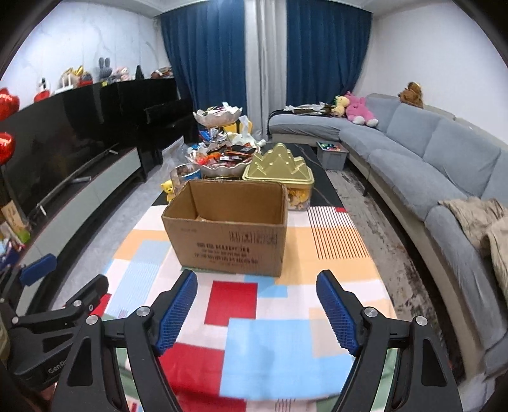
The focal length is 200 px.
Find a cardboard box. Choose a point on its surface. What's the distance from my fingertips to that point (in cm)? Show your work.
Where the fingertips would meet: at (258, 272), depth ≈ 12.9 cm
Cardboard box: at (223, 226), depth ≈ 32.8 cm
Ahead = object depth - fingertip depth = 32.8 - 12.9 = 19.9 cm
Right of the fingertips ≈ -5.8 cm
Down from the fingertips ≈ -2.2 cm
Straight-line distance = √(ahead² + right² + down²) = √(19.9² + (-5.8)² + (-2.2)²) = 20.8 cm
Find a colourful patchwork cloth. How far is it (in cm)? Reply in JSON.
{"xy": [256, 344], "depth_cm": 29.2}
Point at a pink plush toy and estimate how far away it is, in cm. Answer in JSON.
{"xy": [357, 112], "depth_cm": 190.1}
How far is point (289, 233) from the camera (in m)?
0.521
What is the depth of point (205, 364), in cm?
25.7
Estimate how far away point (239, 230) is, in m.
0.329
